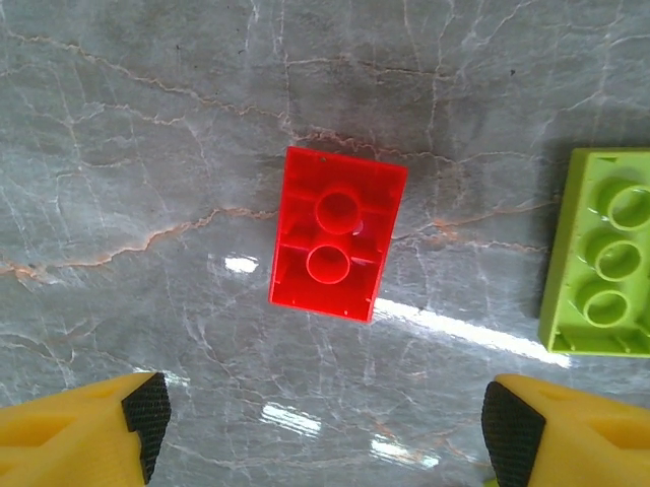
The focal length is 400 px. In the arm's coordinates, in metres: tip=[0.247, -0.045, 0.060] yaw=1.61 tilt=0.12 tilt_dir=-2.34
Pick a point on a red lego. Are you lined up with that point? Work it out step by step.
Red lego: at (335, 249)
Going straight down, the gripper lands at: (334, 317)
Gap right in the image ≈ 0.000 m
Gap up in the image ≈ 0.022 m
Image right, in the arm's axes = (cos(yaw), sin(yaw)) = (cos(1.61), sin(1.61)) = (-0.039, 0.999)
Image up, in the arm's axes = (-sin(yaw), cos(yaw)) = (-0.999, -0.039)
Move = gap right * image right + gap up * image up = 0.000 * (-0.039, 0.999) + 0.022 * (-0.999, -0.039) = (-0.022, -0.001) m
Goal = tip + move = (0.247, -0.045) + (-0.022, -0.001) = (0.225, -0.046) m
Distance to move = sqrt((-0.022)^2 + (-0.001)^2) = 0.022 m
Lined up (within 0.02 m)? 0.022 >= 0.02, so no
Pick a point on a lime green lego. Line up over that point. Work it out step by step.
Lime green lego: at (601, 266)
Going straight down, the gripper lands at: (334, 317)
Gap right in the image ≈ 0.080 m
Gap up in the image ≈ 0.015 m
Image right, in the arm's axes = (cos(yaw), sin(yaw)) = (cos(1.61), sin(1.61)) = (-0.039, 0.999)
Image up, in the arm's axes = (-sin(yaw), cos(yaw)) = (-0.999, -0.039)
Move = gap right * image right + gap up * image up = 0.080 * (-0.039, 0.999) + 0.015 * (-0.999, -0.039) = (-0.018, 0.079) m
Goal = tip + move = (0.247, -0.045) + (-0.018, 0.079) = (0.229, 0.034) m
Distance to move = sqrt((-0.018)^2 + 0.079^2) = 0.081 m
Lined up to begin with (within 0.02 m)? 0.081 >= 0.02, so no
